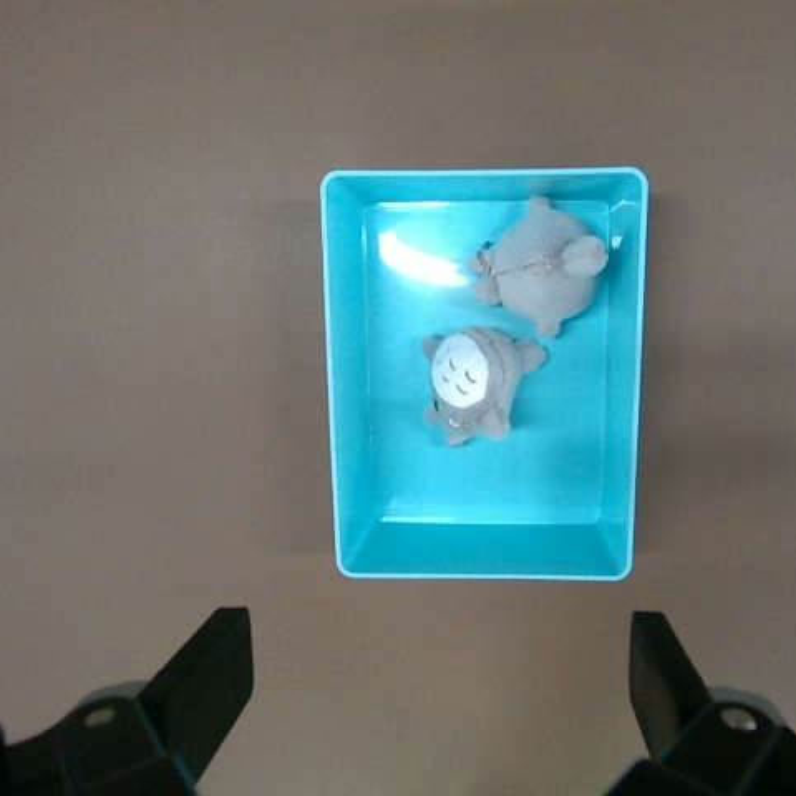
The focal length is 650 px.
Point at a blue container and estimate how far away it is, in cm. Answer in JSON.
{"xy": [529, 504], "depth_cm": 62.1}
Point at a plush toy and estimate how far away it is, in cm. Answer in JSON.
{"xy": [478, 365], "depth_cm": 52.4}
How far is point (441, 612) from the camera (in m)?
0.640
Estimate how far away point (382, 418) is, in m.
0.609
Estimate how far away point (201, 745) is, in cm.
12.6
